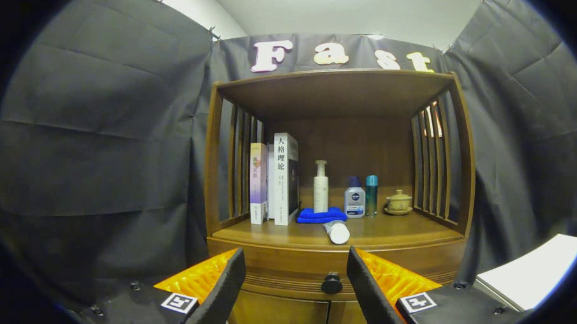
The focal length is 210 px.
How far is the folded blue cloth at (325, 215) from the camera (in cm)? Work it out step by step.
True size: about 12.8 cm
Opposite edges: (298, 216), (346, 215)
Size in pixels = sqrt((346 - 298)^2 + (216 - 215)^2) = 48 px
Distance = focal length * true size / size in pixels = 210 * 12.8 / 48 = 56.0 cm
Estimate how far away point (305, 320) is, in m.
0.34
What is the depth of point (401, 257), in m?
0.32
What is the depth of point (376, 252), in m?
0.33
